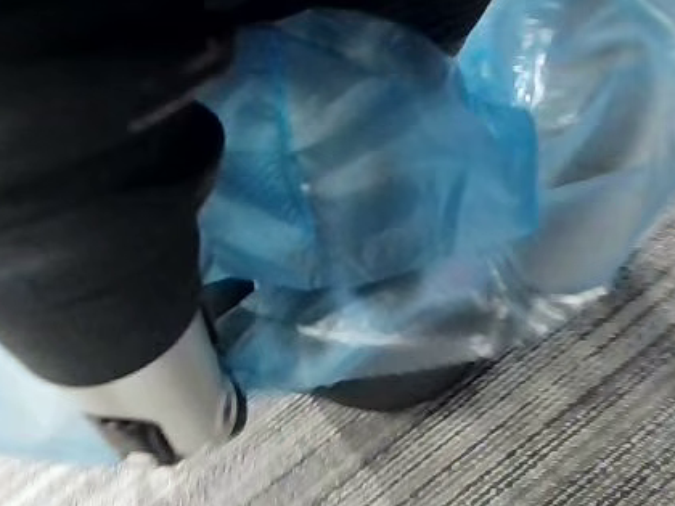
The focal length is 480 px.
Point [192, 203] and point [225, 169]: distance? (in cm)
about 1.6 centimeters
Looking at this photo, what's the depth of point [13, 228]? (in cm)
about 6.4 centimeters
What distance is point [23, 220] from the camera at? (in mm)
about 63 millimeters
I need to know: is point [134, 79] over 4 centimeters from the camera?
yes
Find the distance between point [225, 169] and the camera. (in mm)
about 90 millimeters
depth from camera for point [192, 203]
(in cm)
about 7.6 centimeters
